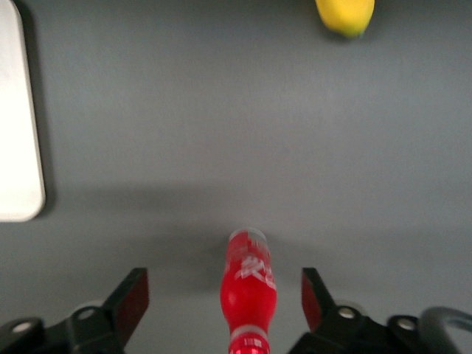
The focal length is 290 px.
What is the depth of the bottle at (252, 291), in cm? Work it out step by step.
Actual span ≈ 4.8 cm
Opposite edges: (220, 291), (276, 291)
Span in the image = 276 - 220 = 56 px
Distance from the camera = focal length × actual span / span in the image = 290 × 4.8 / 56 = 24.9 cm
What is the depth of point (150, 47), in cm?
32.5
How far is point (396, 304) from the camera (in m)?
0.377
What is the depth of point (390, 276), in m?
0.370
